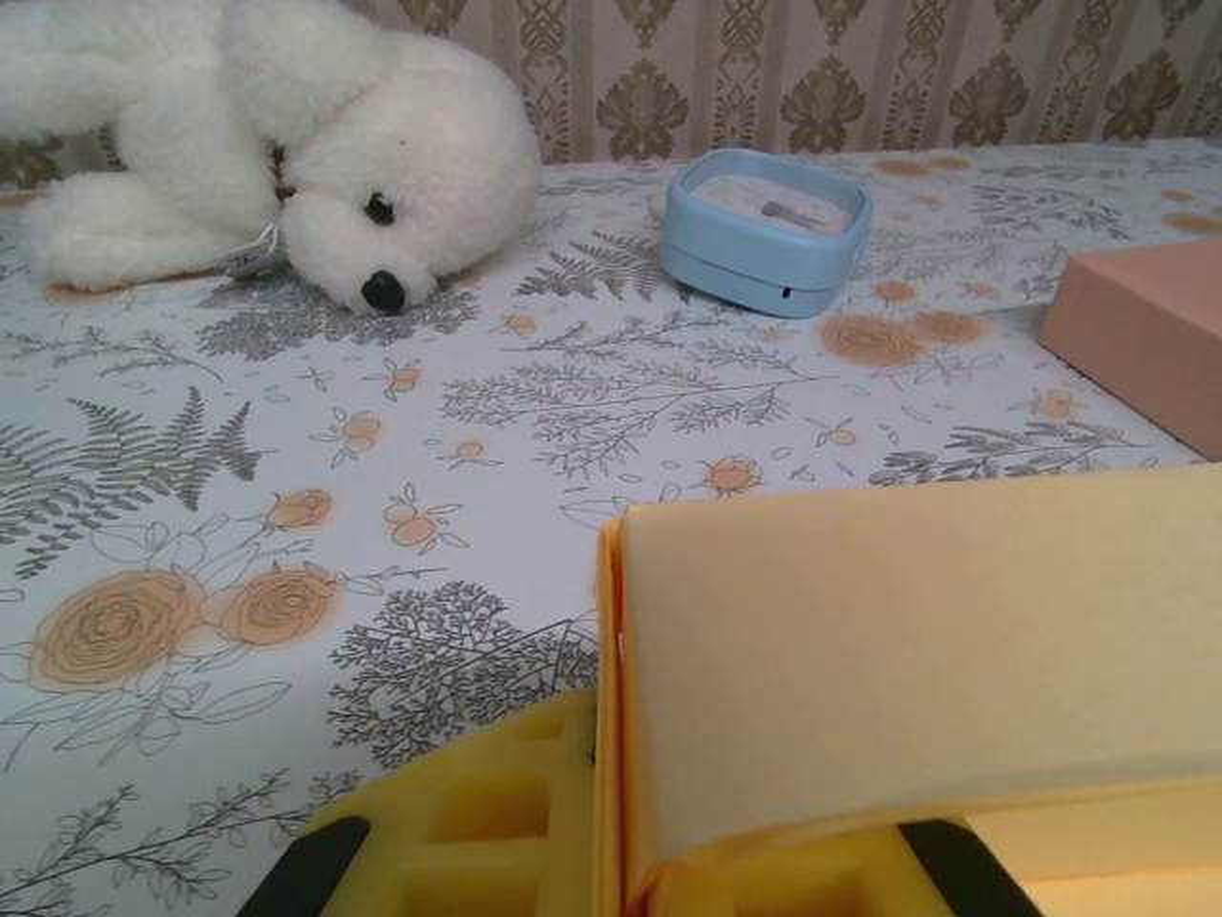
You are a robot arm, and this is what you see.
Does the left side of the frame lie nearer to the white plush toy than the right side does?
1. no 2. yes
2.
Turning the camera which way, left or right, would succeed in moving the white plush toy toward the centre of the frame?
1. right 2. left
2.
Which edge of the photo, right or left, is the paper box located at x=1135, y=316 farther from?
1. right 2. left
2.
To put the paper box located at x=1135, y=316 at the image centre by sliding the object itself, should it move right or left?
1. left 2. right
1.
